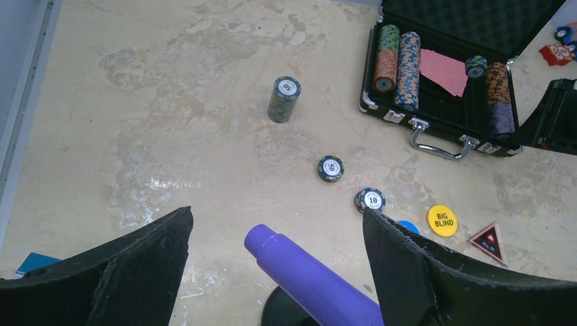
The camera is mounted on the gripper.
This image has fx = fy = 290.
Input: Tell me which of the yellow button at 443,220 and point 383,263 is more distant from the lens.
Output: The yellow button at 443,220.
